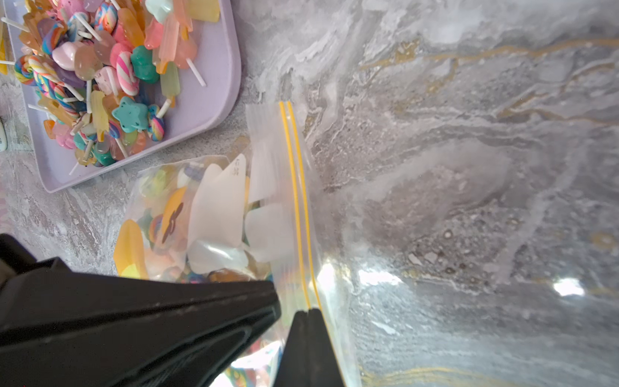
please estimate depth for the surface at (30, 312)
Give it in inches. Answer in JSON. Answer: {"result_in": 2.7}
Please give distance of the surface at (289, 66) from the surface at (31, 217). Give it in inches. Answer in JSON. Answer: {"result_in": 22.3}
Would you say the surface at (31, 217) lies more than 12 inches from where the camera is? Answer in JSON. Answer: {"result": true}
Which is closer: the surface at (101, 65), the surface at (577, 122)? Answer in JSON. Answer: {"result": "surface at (577, 122)"}
